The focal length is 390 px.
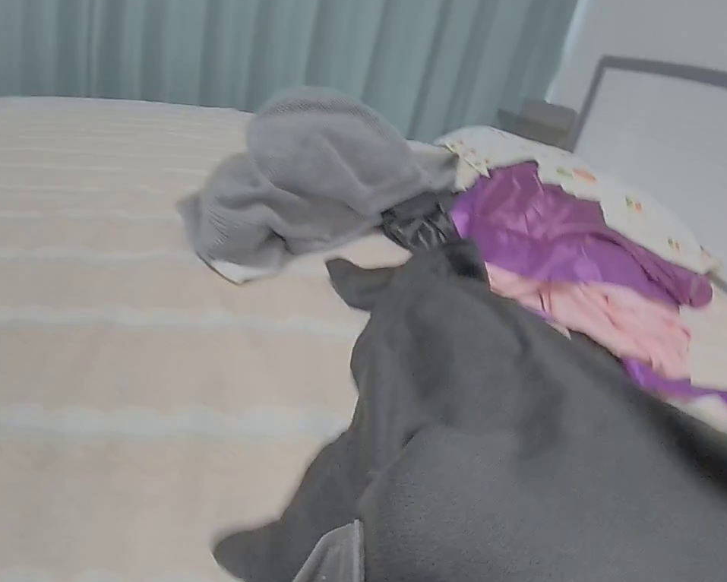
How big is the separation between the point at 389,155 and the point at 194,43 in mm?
1236

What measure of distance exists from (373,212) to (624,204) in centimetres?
53.8

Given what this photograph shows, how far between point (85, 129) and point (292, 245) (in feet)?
1.870

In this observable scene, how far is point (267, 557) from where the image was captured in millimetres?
113

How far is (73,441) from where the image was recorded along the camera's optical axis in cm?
13.5

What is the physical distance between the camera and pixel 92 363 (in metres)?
0.173

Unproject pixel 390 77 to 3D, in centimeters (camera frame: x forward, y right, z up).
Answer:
(133.2, 9.2, 76.8)

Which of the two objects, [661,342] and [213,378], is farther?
[661,342]

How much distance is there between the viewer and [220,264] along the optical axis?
26.7 cm

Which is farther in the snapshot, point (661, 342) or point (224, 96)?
point (224, 96)

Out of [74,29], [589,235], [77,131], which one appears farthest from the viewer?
[74,29]

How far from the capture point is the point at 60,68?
111.6cm

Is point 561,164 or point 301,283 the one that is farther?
point 561,164

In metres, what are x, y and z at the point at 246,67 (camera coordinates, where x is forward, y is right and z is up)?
(1.248, -0.400, 0.777)

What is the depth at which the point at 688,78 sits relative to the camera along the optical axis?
2.439 feet

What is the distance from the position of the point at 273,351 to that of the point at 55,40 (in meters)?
1.639

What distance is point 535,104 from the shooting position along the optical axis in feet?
4.542

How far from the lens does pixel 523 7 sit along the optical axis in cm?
124.9

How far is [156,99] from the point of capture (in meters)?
1.253

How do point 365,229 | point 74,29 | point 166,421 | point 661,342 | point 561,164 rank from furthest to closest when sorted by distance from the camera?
point 74,29 → point 561,164 → point 365,229 → point 661,342 → point 166,421

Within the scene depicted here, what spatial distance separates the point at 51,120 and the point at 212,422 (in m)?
0.831

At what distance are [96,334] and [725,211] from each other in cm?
103.0

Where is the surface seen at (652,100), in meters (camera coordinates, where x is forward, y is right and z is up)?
(0.859, 0.762, 0.529)
